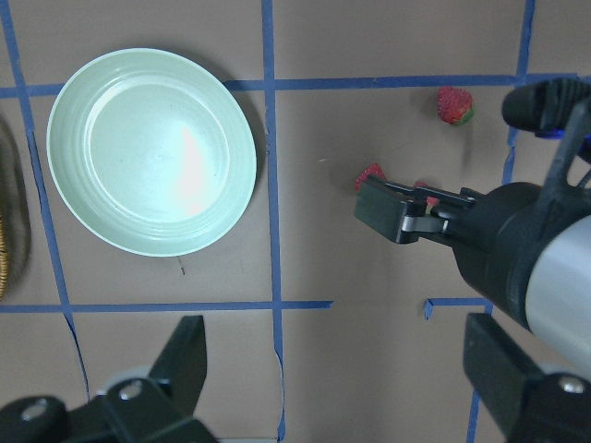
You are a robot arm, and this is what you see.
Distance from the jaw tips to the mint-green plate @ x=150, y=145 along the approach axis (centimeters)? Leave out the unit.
27.7
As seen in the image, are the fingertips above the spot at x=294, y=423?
yes
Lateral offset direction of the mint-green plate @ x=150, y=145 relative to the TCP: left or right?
left
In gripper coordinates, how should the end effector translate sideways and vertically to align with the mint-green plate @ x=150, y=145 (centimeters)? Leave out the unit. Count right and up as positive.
[-16.6, 5.5]
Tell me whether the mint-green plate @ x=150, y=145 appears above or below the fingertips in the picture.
above
